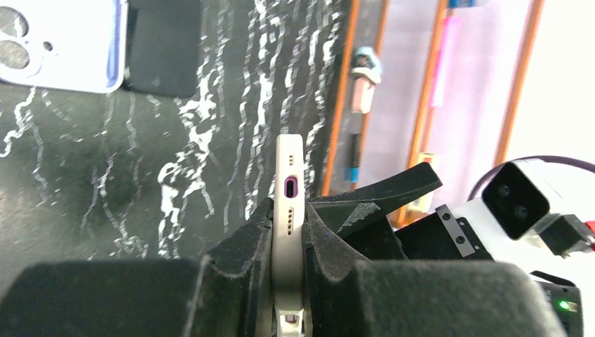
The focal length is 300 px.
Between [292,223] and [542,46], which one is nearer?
[292,223]

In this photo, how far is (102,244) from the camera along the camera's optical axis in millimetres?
241

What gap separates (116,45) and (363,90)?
47.2 centimetres

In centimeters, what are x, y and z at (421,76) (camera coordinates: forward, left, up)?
(67.5, -28.9, 21.1)

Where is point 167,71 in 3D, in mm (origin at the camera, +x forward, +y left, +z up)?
(256, 106, 84)

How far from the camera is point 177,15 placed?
0.253 metres

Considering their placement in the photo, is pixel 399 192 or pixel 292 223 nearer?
pixel 292 223

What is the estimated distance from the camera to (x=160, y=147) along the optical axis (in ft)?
0.888

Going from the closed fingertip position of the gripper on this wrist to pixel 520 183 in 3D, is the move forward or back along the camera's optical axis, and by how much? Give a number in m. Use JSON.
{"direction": "forward", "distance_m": 0.045}

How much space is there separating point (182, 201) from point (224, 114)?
0.103m

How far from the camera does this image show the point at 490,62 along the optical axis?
0.621 meters

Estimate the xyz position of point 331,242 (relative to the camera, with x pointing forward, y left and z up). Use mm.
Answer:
(93, -12, -22)

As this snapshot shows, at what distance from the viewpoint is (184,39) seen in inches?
10.37

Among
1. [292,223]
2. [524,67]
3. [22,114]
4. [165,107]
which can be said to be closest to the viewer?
[292,223]

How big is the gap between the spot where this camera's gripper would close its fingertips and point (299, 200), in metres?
0.035

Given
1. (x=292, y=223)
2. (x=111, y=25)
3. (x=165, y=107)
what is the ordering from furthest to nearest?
1. (x=165, y=107)
2. (x=111, y=25)
3. (x=292, y=223)

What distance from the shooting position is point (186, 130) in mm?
292

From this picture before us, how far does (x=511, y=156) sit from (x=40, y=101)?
2.429 feet

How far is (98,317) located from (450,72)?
0.757 m

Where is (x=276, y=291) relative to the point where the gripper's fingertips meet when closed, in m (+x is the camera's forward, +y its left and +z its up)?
(-0.048, 0.003, -0.022)

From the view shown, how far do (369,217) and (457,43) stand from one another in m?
0.595

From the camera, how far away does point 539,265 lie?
19.8cm

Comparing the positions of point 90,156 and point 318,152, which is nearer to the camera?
point 90,156

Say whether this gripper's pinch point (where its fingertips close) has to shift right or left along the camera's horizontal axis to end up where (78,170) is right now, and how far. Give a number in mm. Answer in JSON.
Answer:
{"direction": "left", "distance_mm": 151}

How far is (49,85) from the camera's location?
18.8 cm

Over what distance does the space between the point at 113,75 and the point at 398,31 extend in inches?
25.90

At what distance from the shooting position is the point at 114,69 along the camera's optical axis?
0.218m
